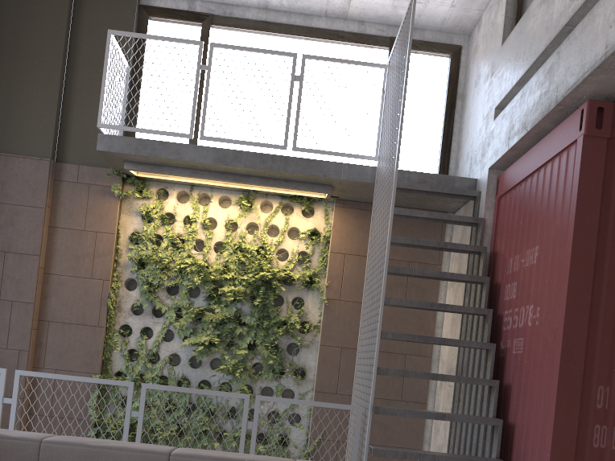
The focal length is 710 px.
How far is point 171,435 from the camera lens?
739 cm

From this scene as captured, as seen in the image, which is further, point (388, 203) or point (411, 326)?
point (411, 326)

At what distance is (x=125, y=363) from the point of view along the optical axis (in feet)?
24.7

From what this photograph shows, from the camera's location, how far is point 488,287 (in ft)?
19.9

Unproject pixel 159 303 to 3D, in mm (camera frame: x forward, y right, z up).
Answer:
(7646, -1603, -792)

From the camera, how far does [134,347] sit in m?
7.57

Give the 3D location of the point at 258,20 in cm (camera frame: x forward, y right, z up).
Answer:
(830, -54, 227)

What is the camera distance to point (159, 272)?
7.64 meters

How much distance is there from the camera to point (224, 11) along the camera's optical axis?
828 cm

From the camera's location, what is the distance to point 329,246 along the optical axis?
7752mm

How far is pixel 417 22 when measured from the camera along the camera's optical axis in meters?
8.20

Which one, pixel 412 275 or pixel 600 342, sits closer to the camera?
pixel 600 342

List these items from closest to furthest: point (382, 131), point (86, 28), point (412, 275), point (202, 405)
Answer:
point (412, 275)
point (382, 131)
point (202, 405)
point (86, 28)

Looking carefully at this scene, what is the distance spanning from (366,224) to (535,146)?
240 centimetres

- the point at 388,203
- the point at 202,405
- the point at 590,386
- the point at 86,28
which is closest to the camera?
the point at 590,386

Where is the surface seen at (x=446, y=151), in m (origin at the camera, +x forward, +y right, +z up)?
(8.08, 1.54, 0.85)

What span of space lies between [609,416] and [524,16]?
3.45m

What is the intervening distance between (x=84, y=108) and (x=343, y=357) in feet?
12.6

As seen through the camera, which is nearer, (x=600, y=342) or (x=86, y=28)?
(x=600, y=342)

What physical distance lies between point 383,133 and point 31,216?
3745mm

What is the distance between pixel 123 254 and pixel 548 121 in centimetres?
457

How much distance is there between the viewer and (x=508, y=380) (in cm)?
549

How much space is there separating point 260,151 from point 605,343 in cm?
456
